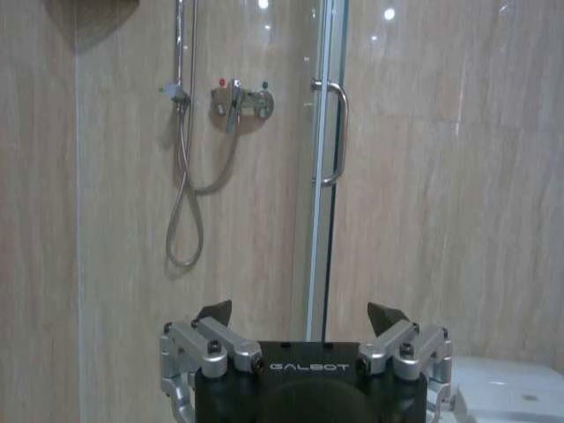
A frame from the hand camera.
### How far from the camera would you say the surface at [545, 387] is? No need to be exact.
862 mm

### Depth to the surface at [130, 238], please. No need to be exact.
1008 mm

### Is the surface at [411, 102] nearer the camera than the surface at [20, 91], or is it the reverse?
the surface at [20, 91]

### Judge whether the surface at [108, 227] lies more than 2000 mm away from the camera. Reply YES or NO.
NO

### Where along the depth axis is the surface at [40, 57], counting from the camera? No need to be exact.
828 mm

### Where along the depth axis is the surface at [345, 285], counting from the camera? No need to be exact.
1026 mm

